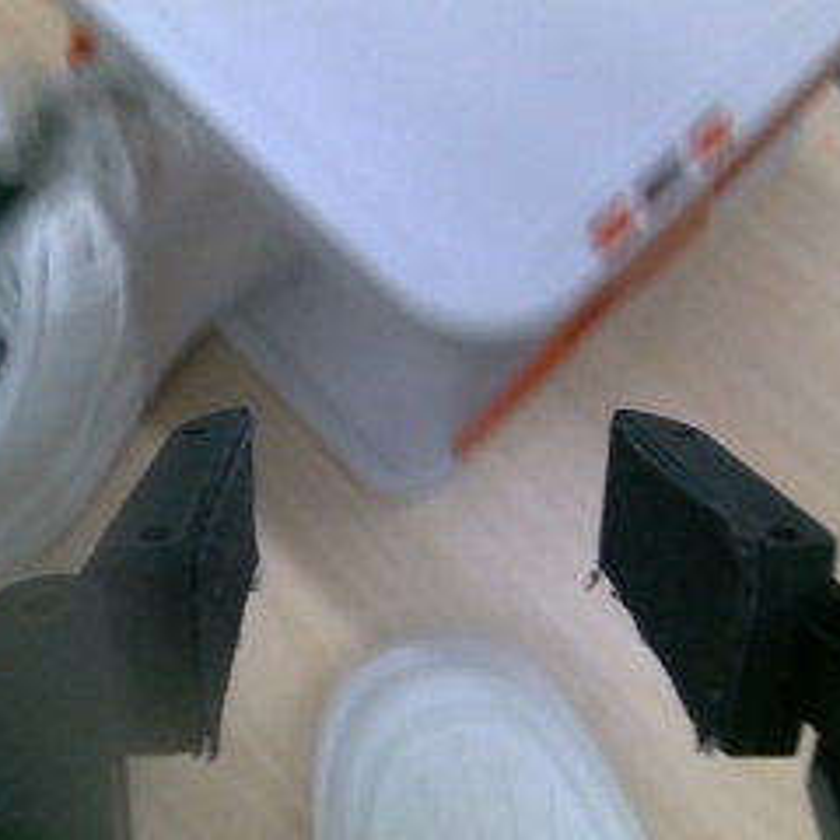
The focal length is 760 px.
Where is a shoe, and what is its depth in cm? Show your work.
Location: (460, 757)
Opposite edges: (323, 738), (589, 738)
Size in the image = 589 - 323 = 266 px
Actual size: about 8.1 cm
Distance from the camera = focal length * actual size / size in the image = 760 * 8.1 / 266 = 23.1 cm
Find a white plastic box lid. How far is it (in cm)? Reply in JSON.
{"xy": [449, 124], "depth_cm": 13.6}
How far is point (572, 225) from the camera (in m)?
0.130
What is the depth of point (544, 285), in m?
0.126
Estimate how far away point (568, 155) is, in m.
0.134
